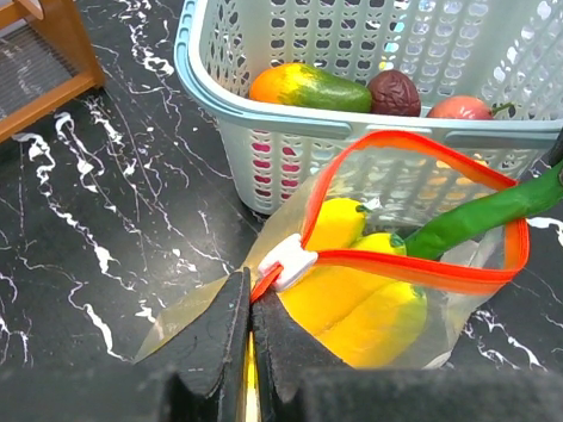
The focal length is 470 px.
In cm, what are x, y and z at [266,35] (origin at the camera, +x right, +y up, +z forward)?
(-1.5, 16.7, 45.0)

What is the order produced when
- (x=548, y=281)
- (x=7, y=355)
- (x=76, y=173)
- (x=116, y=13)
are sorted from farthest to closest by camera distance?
(x=116, y=13), (x=76, y=173), (x=548, y=281), (x=7, y=355)

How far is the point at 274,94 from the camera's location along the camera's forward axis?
0.453m

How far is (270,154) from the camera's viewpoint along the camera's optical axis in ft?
1.125

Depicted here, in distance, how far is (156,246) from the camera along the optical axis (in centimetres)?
43.0

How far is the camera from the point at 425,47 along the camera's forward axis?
45.6cm

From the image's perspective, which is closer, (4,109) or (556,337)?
(556,337)

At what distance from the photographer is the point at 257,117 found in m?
0.289

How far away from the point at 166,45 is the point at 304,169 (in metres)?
0.315

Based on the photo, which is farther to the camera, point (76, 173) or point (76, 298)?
point (76, 173)

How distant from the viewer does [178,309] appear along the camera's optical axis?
39.7cm

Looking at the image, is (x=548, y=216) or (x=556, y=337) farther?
(x=548, y=216)

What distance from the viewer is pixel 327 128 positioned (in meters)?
0.292

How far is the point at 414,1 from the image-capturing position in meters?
0.418

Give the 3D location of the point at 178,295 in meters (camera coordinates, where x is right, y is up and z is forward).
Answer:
(-0.091, -0.074, 0.406)

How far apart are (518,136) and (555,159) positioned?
41 millimetres

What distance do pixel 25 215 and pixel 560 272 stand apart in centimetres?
50.3

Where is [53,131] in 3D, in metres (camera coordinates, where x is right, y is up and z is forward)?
(-0.249, 0.086, 0.497)

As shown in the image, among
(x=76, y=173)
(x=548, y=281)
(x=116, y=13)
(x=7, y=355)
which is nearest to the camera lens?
(x=7, y=355)

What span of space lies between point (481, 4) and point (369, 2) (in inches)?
3.79

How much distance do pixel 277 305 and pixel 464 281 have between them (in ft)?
0.289

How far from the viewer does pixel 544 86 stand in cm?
38.3

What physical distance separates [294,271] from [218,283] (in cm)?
28.7
